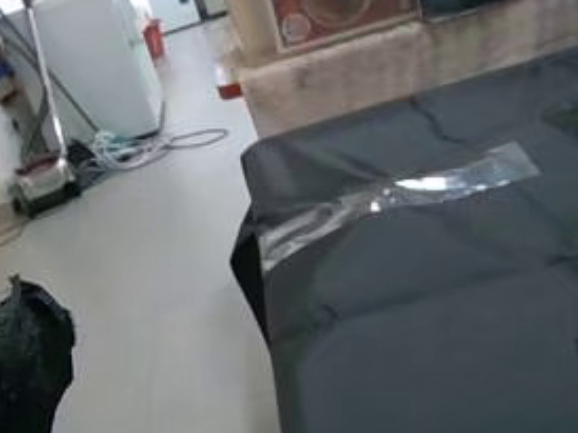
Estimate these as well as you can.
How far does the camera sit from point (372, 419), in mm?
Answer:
Roughly 329mm.
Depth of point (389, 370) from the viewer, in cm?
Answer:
Close to 35.5cm.
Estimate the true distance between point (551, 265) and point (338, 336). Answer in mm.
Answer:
About 103mm.
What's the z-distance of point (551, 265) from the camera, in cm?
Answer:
Close to 39.6cm.
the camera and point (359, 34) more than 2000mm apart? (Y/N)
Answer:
N
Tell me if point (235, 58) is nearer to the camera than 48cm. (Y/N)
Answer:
N
